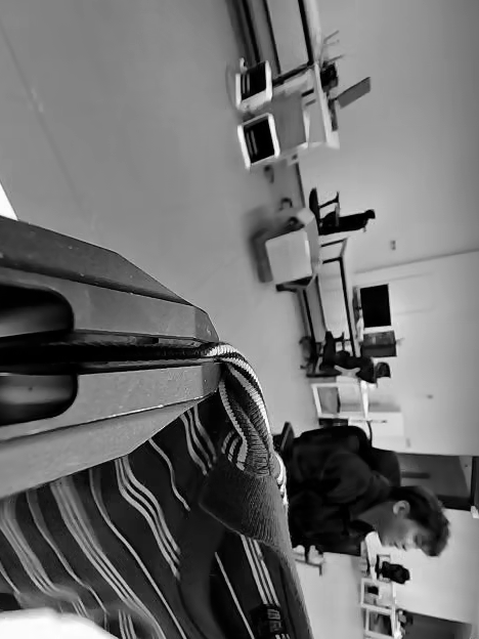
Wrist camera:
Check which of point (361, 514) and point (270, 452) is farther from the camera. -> point (361, 514)
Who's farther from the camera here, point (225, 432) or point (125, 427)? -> point (225, 432)
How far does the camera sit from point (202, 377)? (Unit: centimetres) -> 7.9
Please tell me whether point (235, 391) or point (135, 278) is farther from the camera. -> point (235, 391)
